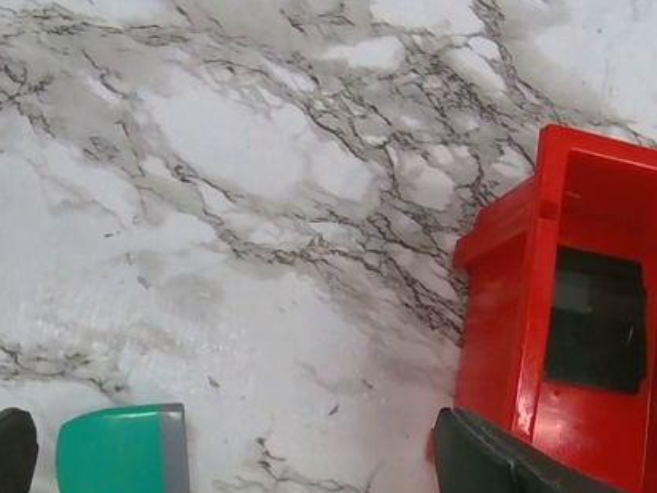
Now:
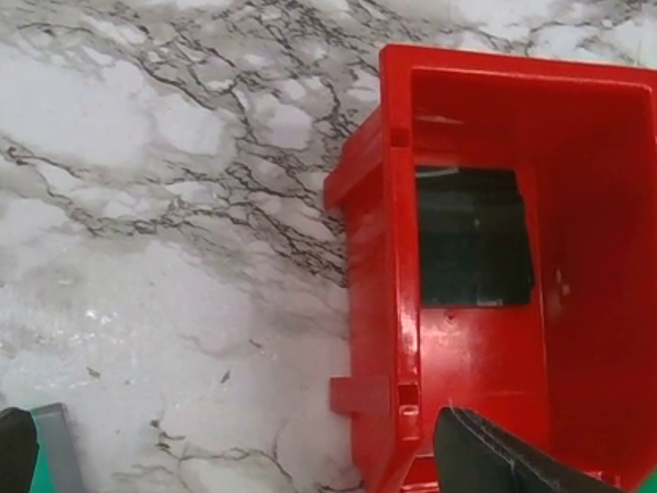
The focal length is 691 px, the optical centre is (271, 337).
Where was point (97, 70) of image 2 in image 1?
[267, 109]
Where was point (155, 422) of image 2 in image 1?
[261, 439]
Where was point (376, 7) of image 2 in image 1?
[531, 91]
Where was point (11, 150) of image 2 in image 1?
[178, 167]
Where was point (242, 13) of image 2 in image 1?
[406, 78]
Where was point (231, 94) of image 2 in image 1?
[384, 150]
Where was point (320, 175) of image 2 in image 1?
[453, 237]
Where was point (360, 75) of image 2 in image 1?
[506, 151]
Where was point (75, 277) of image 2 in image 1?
[213, 291]
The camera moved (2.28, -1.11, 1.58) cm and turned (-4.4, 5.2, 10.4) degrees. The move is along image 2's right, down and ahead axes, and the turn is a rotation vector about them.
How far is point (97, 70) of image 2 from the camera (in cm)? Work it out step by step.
Match in image 1: (267, 109)
Lens distortion: small
Without the rotation = (267, 109) rotated by (4.4, -5.2, -10.4) degrees = (156, 57)
Parallax in x = 156 - 97 = 59 px
Pixels from centre = 156 - 271 = -115 px
Depth = (focal length · move right - pixels from centre · move ahead) / parallax = (691 · 2.28 - (-115) · 1.58) / 59 = (1575.48 - (-181.7)) / 59 = 1757.18 / 59 = 29.8 cm
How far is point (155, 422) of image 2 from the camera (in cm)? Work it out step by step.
Match in image 1: (261, 439)
Lens distortion: small
Without the rotation = (261, 439) rotated by (4.4, -5.2, -10.4) degrees = (212, 392)
Parallax in x = 212 - 155 = 57 px
Pixels from centre = 212 - 271 = -59 px
Depth = (focal length · move right - pixels from centre · move ahead) / parallax = (691 · 2.28 - (-59) · 1.58) / 57 = (1575.48 - (-93.22)) / 57 = 1668.7 / 57 = 29.3 cm
